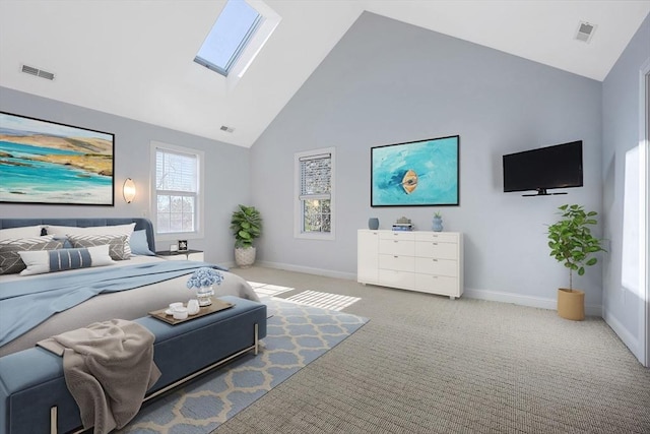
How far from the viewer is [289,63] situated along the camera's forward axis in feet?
17.5

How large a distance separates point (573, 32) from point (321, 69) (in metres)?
3.82

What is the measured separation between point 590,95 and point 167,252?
599 centimetres

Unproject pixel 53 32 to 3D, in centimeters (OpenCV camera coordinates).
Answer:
(-297, -202, 337)

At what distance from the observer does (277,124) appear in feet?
20.7

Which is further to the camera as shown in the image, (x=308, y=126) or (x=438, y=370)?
(x=308, y=126)

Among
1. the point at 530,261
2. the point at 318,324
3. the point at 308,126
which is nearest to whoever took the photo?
the point at 318,324

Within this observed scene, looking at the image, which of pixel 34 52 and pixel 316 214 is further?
pixel 316 214

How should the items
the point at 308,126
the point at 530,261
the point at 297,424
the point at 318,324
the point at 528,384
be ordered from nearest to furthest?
the point at 297,424 < the point at 528,384 < the point at 318,324 < the point at 530,261 < the point at 308,126

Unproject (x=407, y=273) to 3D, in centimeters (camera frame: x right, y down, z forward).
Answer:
(118, 81, 441)

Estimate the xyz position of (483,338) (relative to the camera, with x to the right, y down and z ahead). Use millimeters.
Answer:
(1462, 1121, 2840)

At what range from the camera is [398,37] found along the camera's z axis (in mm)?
4801

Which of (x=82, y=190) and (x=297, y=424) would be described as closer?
(x=297, y=424)

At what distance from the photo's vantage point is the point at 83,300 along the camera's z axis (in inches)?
79.9

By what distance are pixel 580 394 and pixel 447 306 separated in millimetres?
1862

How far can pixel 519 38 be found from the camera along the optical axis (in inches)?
134

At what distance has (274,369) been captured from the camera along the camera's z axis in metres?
2.25

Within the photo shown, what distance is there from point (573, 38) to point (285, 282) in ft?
15.2

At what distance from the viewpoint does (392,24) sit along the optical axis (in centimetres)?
484

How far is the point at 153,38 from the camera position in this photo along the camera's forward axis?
3951mm

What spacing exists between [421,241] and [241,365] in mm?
2879

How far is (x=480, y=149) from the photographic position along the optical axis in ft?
13.6

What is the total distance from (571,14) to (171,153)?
5.63 m
